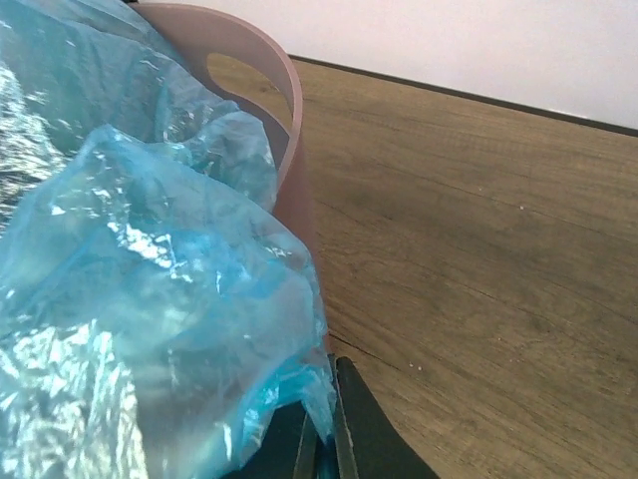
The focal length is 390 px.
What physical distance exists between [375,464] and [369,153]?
0.496 m

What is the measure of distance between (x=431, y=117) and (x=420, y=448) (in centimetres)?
42.1

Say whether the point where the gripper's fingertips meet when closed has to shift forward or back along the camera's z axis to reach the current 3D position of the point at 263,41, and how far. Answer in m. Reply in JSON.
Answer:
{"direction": "forward", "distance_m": 0.074}

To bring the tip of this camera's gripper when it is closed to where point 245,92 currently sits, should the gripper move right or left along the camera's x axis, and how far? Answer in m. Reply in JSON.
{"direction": "left", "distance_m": 0.120}

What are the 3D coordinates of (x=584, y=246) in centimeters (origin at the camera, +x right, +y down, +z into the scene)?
(28.0, 0.8, 40.3)

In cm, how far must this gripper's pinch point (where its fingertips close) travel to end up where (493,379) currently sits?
30.5

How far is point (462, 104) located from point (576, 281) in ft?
0.974

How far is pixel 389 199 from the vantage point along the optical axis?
0.473m

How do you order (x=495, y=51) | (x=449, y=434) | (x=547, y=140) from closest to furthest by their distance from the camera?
(x=449, y=434)
(x=547, y=140)
(x=495, y=51)

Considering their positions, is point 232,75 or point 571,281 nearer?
point 571,281

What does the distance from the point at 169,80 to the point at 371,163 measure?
342mm

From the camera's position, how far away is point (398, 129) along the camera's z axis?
0.542m

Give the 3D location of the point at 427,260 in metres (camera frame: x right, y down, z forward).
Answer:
(0.118, 0.023, 0.419)

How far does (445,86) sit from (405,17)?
0.393 ft

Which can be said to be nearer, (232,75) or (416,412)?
(416,412)

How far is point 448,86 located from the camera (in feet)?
1.986

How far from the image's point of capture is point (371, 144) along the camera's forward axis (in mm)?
532

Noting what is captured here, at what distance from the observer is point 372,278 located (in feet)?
1.361

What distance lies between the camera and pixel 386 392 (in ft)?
1.144

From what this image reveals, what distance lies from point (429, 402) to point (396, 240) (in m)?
0.173

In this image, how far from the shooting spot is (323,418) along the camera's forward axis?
0.067 m

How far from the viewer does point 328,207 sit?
18.83 inches

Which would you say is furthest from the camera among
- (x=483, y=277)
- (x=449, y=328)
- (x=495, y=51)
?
(x=495, y=51)

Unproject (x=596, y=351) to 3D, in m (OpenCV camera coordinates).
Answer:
(0.250, 0.100, 0.344)

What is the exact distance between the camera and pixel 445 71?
58.8 centimetres

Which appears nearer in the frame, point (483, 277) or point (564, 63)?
point (483, 277)

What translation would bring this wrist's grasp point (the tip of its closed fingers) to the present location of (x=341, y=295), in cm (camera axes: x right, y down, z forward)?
(2.4, 2.5, 31.3)
